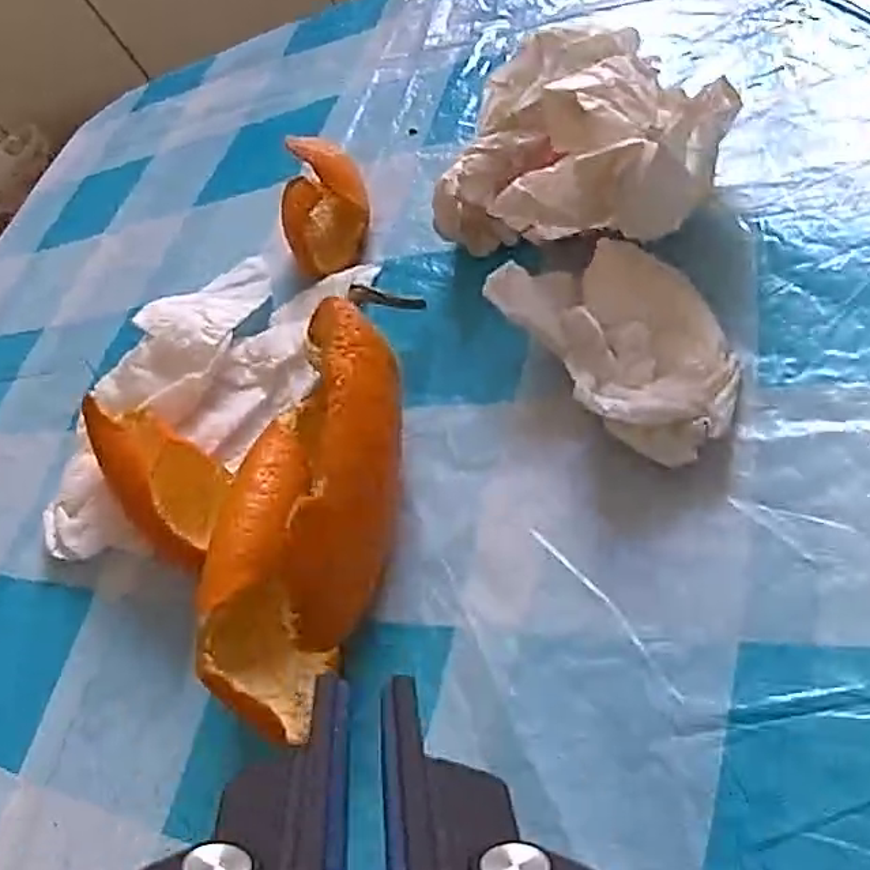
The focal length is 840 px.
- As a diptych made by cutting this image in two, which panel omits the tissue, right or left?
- Right
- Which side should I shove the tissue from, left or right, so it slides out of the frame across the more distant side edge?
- Left
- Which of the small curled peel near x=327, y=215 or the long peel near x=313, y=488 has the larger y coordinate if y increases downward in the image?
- The long peel
